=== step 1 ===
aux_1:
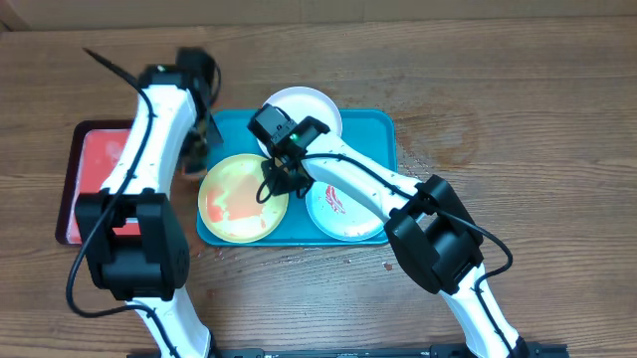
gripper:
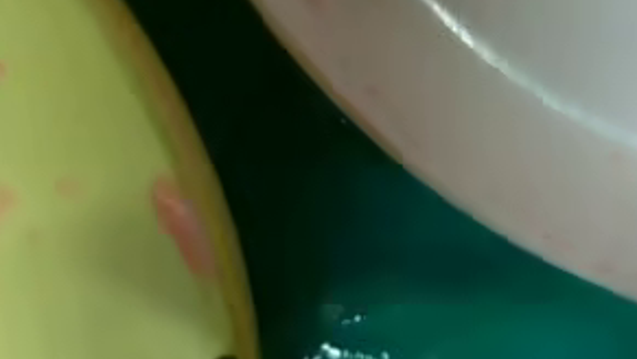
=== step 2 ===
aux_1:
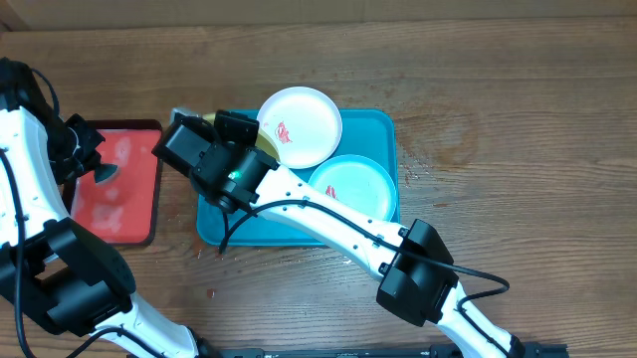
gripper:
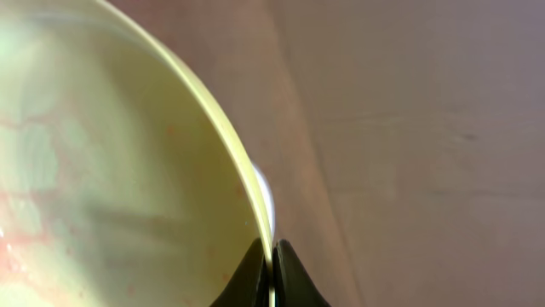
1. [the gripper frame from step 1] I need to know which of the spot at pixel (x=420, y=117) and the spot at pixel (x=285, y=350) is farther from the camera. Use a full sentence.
Of the spot at pixel (x=420, y=117) and the spot at pixel (x=285, y=350), the more remote from the camera is the spot at pixel (x=285, y=350).
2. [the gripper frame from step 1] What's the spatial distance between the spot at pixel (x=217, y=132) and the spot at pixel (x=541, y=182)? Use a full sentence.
The Euclidean distance from the spot at pixel (x=217, y=132) to the spot at pixel (x=541, y=182) measures 5.1 centimeters.
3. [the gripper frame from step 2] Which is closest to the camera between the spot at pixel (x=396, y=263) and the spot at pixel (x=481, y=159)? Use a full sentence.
Of the spot at pixel (x=396, y=263) and the spot at pixel (x=481, y=159), the lower depth value goes to the spot at pixel (x=481, y=159).
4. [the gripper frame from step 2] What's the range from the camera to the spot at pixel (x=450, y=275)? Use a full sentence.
The distance from the camera to the spot at pixel (x=450, y=275) is 51.1 centimeters.
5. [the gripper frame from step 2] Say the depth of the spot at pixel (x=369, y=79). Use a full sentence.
The spot at pixel (x=369, y=79) is at a depth of 41.8 centimeters.
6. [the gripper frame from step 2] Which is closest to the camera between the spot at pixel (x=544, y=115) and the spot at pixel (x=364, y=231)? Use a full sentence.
Comparing how far the spot at pixel (x=544, y=115) and the spot at pixel (x=364, y=231) are from the camera, the nearer is the spot at pixel (x=544, y=115).
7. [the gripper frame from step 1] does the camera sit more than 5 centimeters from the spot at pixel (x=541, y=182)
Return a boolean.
true
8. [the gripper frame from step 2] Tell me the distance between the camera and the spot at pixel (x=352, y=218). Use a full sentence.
The depth of the spot at pixel (x=352, y=218) is 57.0 centimeters.
